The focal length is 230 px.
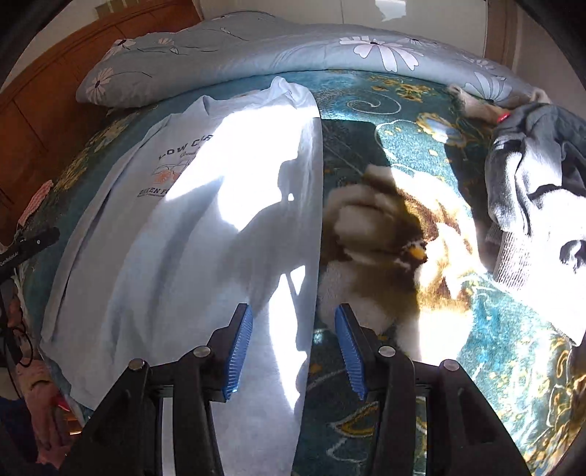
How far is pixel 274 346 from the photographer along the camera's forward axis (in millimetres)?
123

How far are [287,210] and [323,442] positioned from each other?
161 mm

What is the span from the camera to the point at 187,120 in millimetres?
328

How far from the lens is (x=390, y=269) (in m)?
0.137

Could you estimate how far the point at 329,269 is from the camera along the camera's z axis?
14.5 centimetres

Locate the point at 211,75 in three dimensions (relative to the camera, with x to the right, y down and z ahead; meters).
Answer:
(-0.201, -0.441, 0.405)

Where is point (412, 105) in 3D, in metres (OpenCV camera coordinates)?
(0.180, -0.218, 0.246)

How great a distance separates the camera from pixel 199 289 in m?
0.144

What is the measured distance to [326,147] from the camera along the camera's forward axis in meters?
0.212

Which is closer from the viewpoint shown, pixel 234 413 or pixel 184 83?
pixel 234 413

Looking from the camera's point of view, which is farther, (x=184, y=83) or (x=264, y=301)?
(x=184, y=83)

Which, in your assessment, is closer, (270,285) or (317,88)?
(270,285)

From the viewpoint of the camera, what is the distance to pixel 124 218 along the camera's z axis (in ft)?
0.693

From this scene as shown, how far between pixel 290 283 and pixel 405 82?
1.414 ft

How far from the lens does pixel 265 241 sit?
15.8cm

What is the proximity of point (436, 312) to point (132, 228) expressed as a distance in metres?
0.281

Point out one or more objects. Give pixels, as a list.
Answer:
- wooden headboard (44, 103)
- bed (476, 366)
